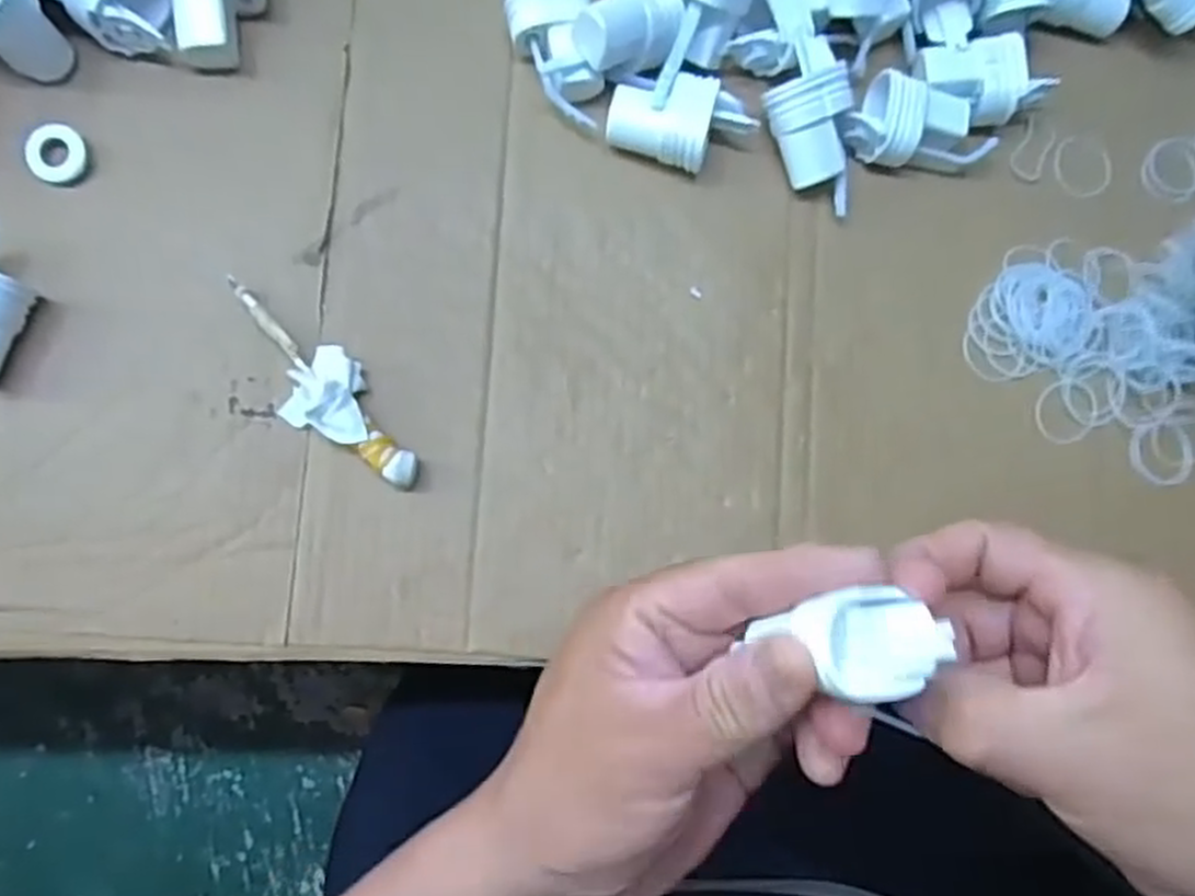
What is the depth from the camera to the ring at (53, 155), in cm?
34.4
